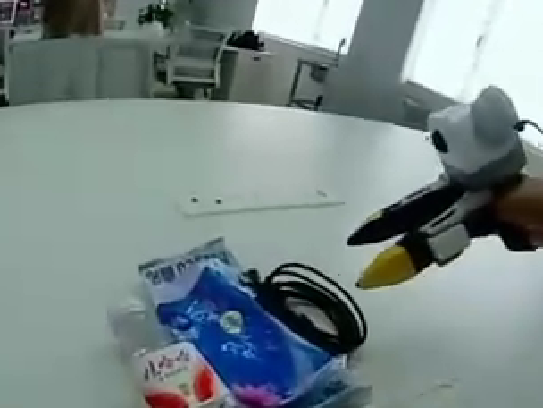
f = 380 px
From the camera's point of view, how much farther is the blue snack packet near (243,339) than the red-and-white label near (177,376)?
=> about 72 millimetres
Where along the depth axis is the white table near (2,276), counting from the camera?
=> about 296 millimetres
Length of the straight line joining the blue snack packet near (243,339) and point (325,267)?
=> about 196 millimetres
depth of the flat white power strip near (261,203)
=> about 553 millimetres
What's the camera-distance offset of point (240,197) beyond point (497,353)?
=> about 181 millimetres
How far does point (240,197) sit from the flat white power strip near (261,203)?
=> about 33 millimetres
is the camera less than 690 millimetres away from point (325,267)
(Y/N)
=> Y
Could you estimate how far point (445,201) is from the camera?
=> about 328 millimetres
